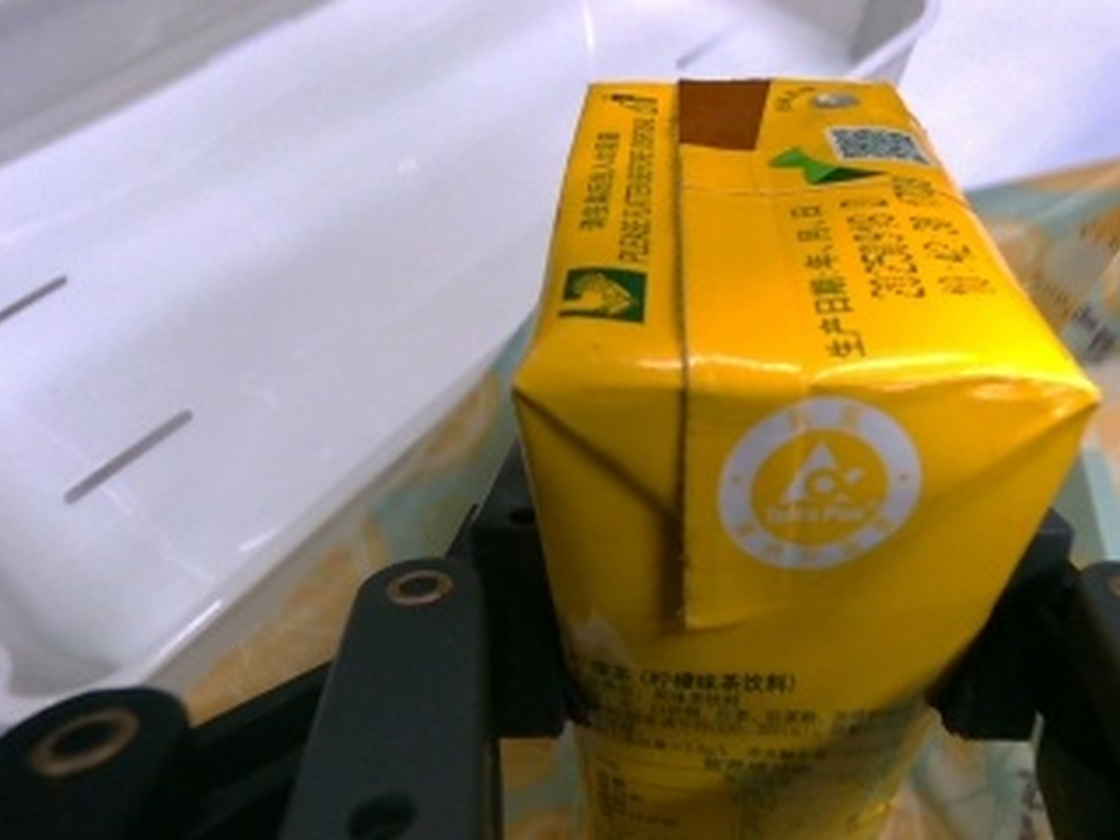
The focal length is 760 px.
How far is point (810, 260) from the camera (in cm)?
6.5
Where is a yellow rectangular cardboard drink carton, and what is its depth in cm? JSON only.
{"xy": [806, 397], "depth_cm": 5.4}
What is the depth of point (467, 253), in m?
0.239
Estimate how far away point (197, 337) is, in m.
0.220
